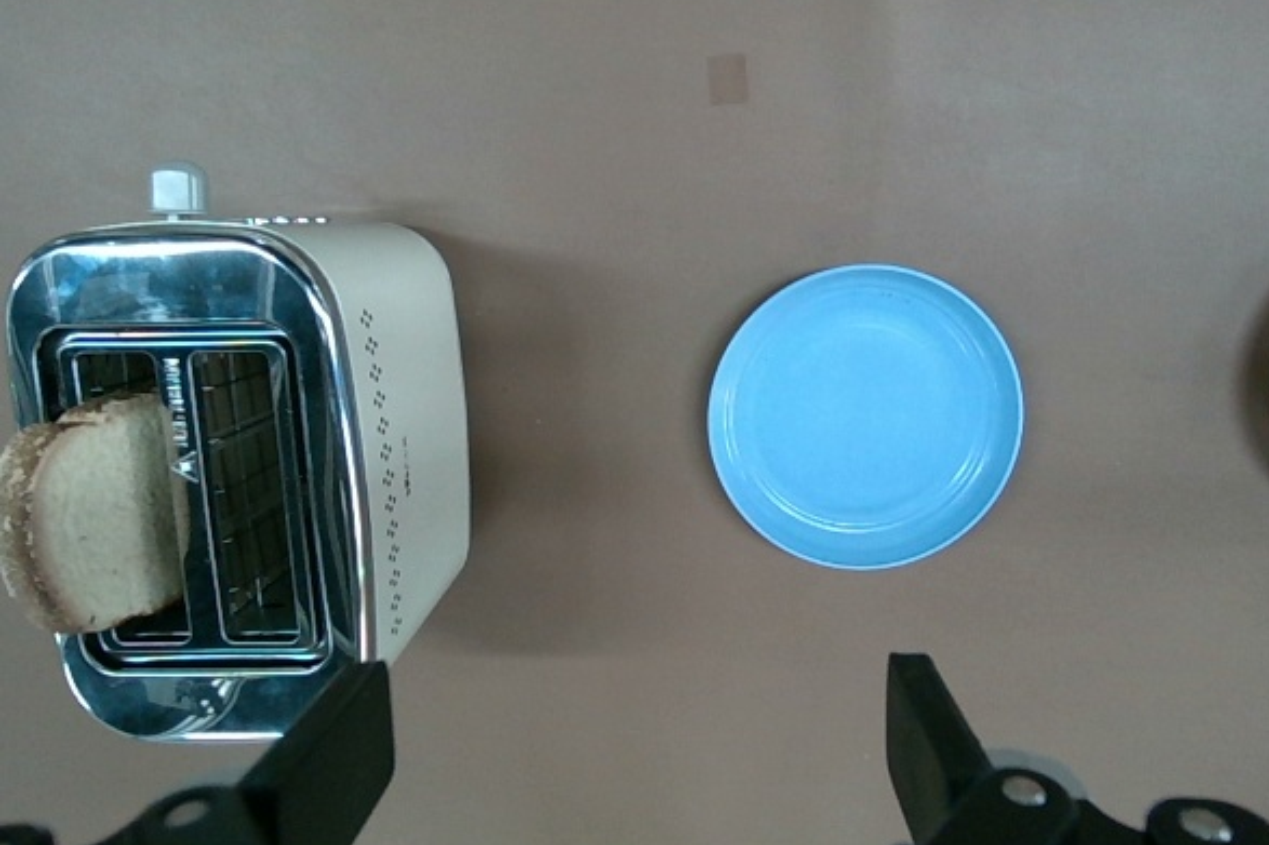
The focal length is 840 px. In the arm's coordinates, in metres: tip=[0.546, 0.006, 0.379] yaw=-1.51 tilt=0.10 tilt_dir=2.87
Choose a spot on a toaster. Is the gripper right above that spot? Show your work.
Toaster: pixel (295, 340)
Where the gripper would land: (702, 344)
Gap right in the image ≈ -0.173 m
Gap up in the image ≈ 0.037 m
Image right, in the arm's axes = (cos(yaw), sin(yaw)) = (cos(-1.51), sin(-1.51)) = (0.061, -0.998)
Image up, in the arm's axes = (-sin(yaw), cos(yaw)) = (0.998, 0.061)
Move = gap right × image right + gap up × image up = -0.173 × (0.061, -0.998) + 0.037 × (0.998, 0.061) = (0.026, 0.175) m
New position = tip + move = (0.546, 0.006) + (0.026, 0.175) = (0.572, 0.181) m
Length of the move = √(0.026² + 0.175²) = 0.177 m
Lined up (within 0.02 m)? 0.177 ≥ 0.02, so no
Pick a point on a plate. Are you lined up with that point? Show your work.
Plate: pixel (867, 394)
Where the gripper would land: (702, 344)
Gap right in the image ≈ 0.106 m
Gap up in the image ≈ -0.033 m
Image right, in the arm's axes = (cos(yaw), sin(yaw)) = (cos(-1.51), sin(-1.51)) = (0.061, -0.998)
Image up, in the arm's axes = (-sin(yaw), cos(yaw)) = (0.998, 0.061)
Move = gap right × image right + gap up × image up = 0.106 × (0.061, -0.998) + (-0.033) × (0.998, 0.061) = (-0.026, -0.108) m
New position = tip + move = (0.546, 0.006) + (-0.026, -0.108) = (0.520, -0.102) m
Length of the move = √((-0.026)² + (-0.108)²) = 0.111 m
Lined up (within 0.02 m)? 0.111 ≥ 0.02, so no
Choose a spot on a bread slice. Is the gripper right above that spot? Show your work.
Bread slice: pixel (94, 502)
Where the gripper would land: (702, 344)
Gap right in the image ≈ -0.257 m
Gap up in the image ≈ -0.029 m
Image right, in the arm's axes = (cos(yaw), sin(yaw)) = (cos(-1.51), sin(-1.51)) = (0.061, -0.998)
Image up, in the arm's axes = (-sin(yaw), cos(yaw)) = (0.998, 0.061)
Move = gap right × image right + gap up × image up = -0.257 × (0.061, -0.998) + (-0.029) × (0.998, 0.061) = (-0.045, 0.255) m
New position = tip + move = (0.546, 0.006) + (-0.045, 0.255) = (0.501, 0.261) m
Length of the move = √((-0.045)² + 0.255²) = 0.259 m
Lined up (within 0.02 m)? 0.259 ≥ 0.02, so no
